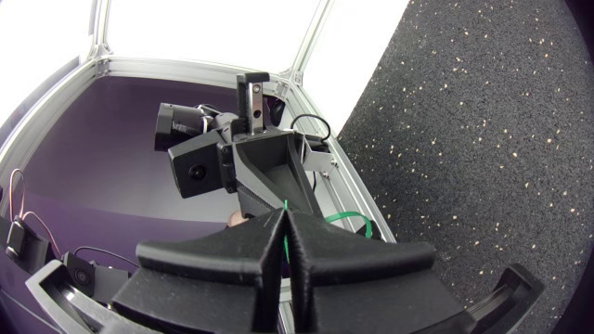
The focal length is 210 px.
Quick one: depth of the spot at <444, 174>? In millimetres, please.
244 mm.

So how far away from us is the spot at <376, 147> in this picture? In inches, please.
14.9 in.

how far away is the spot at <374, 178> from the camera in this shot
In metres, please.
0.374 m.

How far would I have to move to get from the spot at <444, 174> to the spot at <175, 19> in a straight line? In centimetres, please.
80.1 cm.

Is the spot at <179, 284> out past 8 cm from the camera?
No.

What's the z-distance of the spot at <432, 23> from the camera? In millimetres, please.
247 mm.

